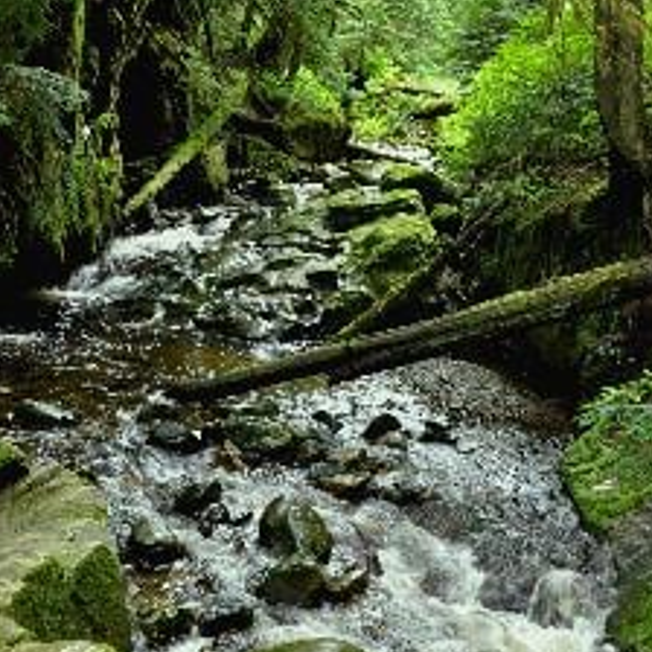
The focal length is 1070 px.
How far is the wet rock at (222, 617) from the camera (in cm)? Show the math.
Edges: (197, 617), (254, 617)
True span ~ 31.3 cm
Apparent span = 254 - 197 = 57 px
Depth = focal length * true span / apparent span = 1070 * 31.3 / 57 = 587.6 cm
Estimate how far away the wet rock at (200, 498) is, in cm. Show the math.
Edges: (174, 512), (220, 481)
True span ~ 37.3 cm
Apparent span = sqrt((220 - 174)**2 + (512 - 481)**2) = 55 px
Depth = focal length * true span / apparent span = 1070 * 37.3 / 55 = 725.7 cm
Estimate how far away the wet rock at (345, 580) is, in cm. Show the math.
Edges: (326, 583), (369, 583)
True span ~ 25.8 cm
Apparent span = 369 - 326 = 43 px
Depth = focal length * true span / apparent span = 1070 * 25.8 / 43 = 642.0 cm
